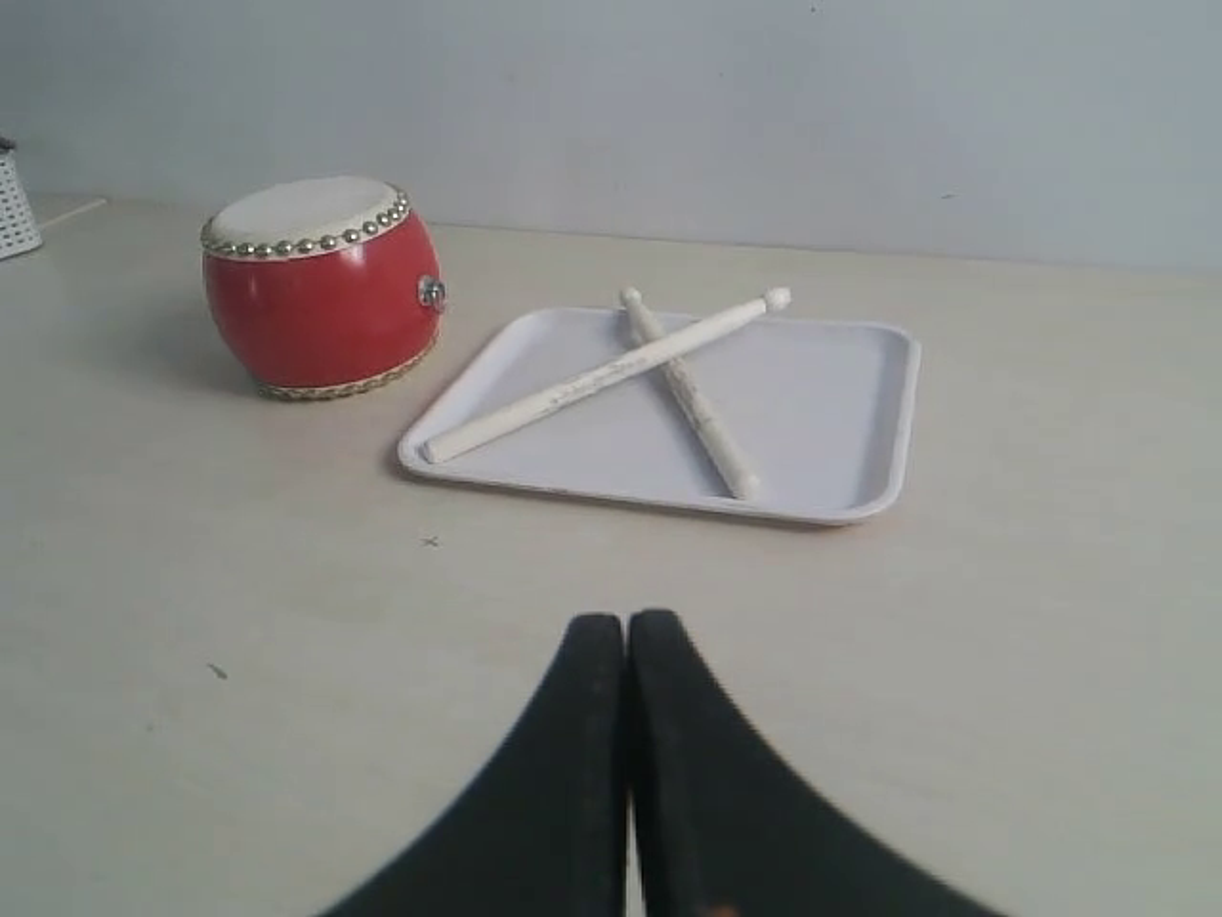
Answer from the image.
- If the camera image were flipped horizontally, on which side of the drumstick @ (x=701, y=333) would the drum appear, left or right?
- right
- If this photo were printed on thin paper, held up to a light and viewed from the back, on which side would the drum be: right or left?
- right
